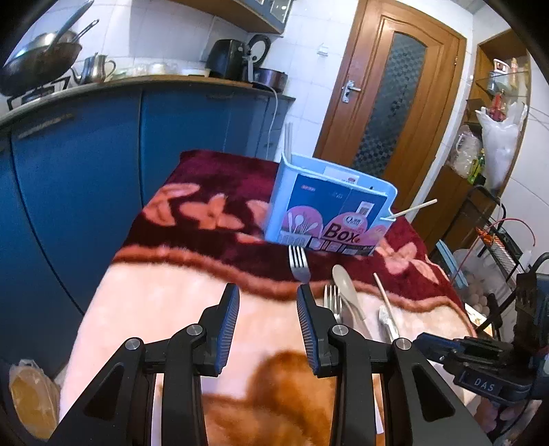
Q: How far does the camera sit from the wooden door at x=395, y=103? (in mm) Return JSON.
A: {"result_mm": 1065}
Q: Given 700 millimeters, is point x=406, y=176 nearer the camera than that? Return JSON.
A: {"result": false}
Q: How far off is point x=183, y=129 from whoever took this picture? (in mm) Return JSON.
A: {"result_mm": 633}
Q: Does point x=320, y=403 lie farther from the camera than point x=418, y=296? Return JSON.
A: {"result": false}
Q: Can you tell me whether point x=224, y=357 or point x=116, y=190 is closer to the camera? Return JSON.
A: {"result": "point x=224, y=357"}
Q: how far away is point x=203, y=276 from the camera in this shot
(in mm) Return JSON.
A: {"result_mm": 219}
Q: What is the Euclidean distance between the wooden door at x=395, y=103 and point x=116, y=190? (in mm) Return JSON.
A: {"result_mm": 1632}
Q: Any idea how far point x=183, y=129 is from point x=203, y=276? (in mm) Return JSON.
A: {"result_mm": 628}
